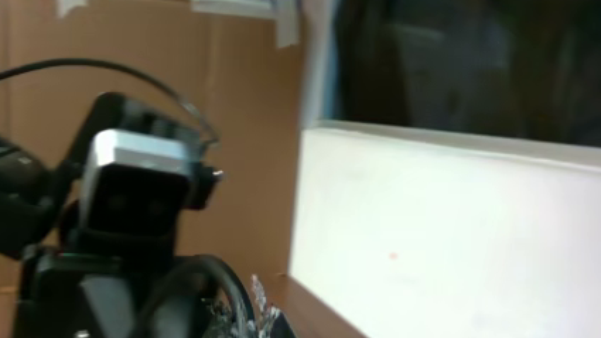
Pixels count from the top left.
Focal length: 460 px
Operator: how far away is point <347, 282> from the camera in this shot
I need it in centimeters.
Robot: Point <347, 282> appears at a camera distance of 90.1 centimeters.
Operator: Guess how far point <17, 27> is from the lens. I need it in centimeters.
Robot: From where the picture was taken, point <17, 27> is about 77.4 centimeters away.
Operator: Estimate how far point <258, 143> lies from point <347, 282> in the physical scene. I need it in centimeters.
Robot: A string stretched from point <347, 282> to point <258, 143> would measure 35.5 centimeters.
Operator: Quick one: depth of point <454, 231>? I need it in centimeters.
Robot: From the lens, point <454, 231> is about 68.2 centimeters away.
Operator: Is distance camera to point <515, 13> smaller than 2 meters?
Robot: yes
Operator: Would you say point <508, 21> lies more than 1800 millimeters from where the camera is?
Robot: no
